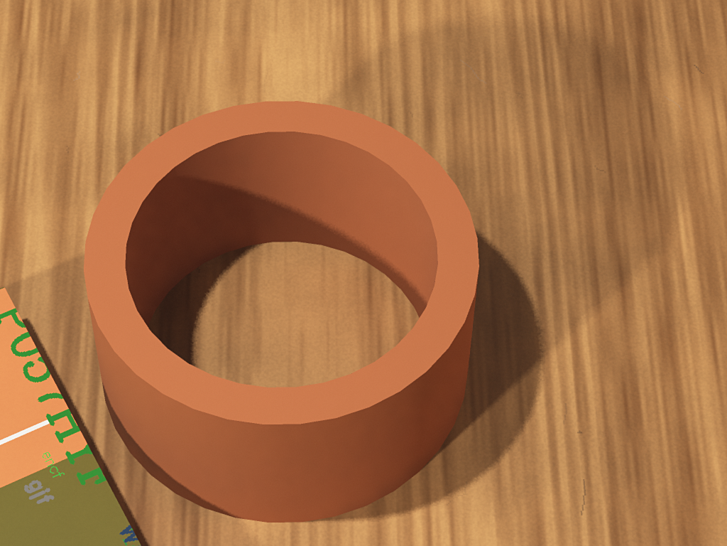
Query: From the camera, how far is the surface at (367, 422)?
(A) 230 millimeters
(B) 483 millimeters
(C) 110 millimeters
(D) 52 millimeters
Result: (B) 483 millimeters
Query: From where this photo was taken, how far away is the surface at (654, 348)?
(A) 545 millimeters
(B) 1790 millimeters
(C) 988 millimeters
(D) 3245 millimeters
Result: (A) 545 millimeters
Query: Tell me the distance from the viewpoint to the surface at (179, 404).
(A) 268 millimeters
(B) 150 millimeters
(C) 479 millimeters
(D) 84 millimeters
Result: (C) 479 millimeters
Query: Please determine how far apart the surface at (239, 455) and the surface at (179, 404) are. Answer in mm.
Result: 21 millimeters.
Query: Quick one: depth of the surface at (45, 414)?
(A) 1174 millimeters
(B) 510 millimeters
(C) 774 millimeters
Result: (B) 510 millimeters
